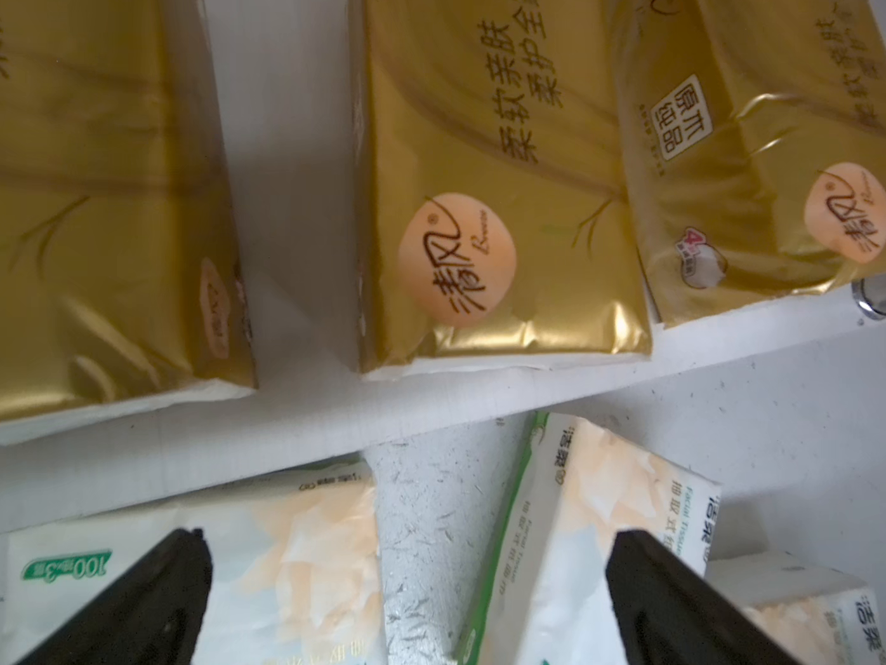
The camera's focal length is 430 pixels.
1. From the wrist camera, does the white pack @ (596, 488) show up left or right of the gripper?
right
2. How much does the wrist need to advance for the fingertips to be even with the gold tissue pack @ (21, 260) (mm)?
It's 17 millimeters.
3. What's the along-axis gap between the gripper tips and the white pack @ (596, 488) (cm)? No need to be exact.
Looks like 8 centimeters.
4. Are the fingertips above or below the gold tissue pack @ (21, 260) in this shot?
The fingertips appear below the gold tissue pack @ (21, 260) in the shot.
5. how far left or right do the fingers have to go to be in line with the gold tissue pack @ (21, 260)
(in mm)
Close to 77 millimeters to the left.
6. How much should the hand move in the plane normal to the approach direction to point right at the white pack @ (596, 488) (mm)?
It's 87 millimeters to the right and 71 millimeters down in the gripper's frame.
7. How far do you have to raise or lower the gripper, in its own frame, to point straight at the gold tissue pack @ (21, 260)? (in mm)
Go 59 millimeters up.
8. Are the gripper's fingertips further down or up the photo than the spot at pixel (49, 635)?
The gripper's fingertips are further up in the photo.
